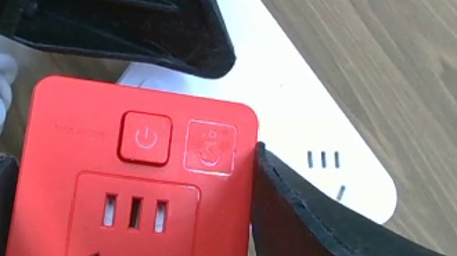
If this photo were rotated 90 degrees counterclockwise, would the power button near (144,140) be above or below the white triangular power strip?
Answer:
below
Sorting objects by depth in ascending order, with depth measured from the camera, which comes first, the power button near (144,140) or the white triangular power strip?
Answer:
the power button
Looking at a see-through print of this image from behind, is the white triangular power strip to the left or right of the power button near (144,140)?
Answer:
left
